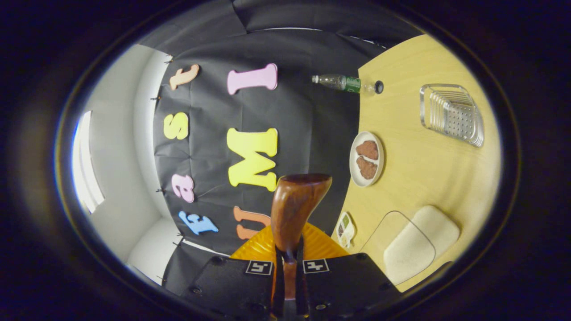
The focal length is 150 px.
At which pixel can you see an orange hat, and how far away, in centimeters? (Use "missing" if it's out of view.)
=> missing
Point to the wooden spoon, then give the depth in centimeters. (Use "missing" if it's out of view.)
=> (295,209), 8.0 centimeters
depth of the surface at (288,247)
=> 9.2 centimeters
